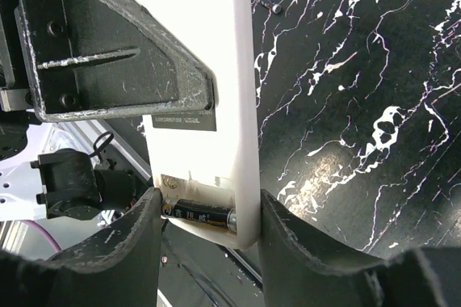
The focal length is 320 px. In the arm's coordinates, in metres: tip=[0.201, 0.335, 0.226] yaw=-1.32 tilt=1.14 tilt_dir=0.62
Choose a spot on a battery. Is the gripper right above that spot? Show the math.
Battery: pixel (218, 216)
Where the gripper would land: (213, 197)
Error right in the image ≈ 0.016 m
Error up in the image ≈ -0.008 m
Image right, in the arm's axes = (cos(yaw), sin(yaw)) = (cos(-1.32), sin(-1.32)) = (0.248, -0.969)
Image up, in the arm's axes = (-sin(yaw), cos(yaw)) = (0.969, 0.248)
Move = error right × image right + error up × image up = 0.016 × (0.248, -0.969) + (-0.008) × (0.969, 0.248) = (-0.004, -0.017) m
Target = tip + move = (0.201, 0.335) + (-0.004, -0.017) = (0.197, 0.318) m
Distance to move = √((-0.004)² + (-0.017)²) = 0.017 m
Lined up (within 0.02 m)? 0.017 < 0.02, so yes
